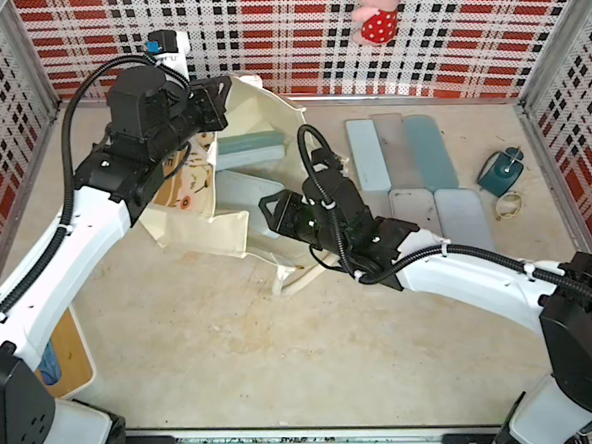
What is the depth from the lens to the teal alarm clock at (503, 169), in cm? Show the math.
Edge pixels: (484, 188), (522, 150)
Physical span ~ 10.5 cm
Span in pixels = sqrt((522 - 484)**2 + (188 - 150)**2) = 54 px
Focal length ~ 500 px
Depth = focal length * physical span / span in pixels = 500 * 10.5 / 54 = 97.2 cm
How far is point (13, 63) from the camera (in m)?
1.116
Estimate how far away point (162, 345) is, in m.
0.866
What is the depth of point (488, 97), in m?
1.265
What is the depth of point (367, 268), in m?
0.620
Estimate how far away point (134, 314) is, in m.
0.911
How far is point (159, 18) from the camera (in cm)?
110.8
